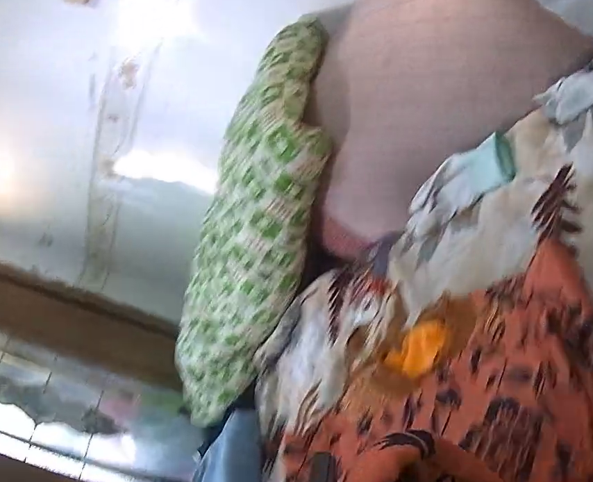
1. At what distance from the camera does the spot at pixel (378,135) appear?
20.7 inches
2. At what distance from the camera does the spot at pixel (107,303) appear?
53.4 inches
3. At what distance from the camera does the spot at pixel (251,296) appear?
26.3 inches
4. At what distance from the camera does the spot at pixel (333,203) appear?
24.2 inches
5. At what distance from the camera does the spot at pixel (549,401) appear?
9.5 inches
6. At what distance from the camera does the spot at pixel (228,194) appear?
25.0 inches
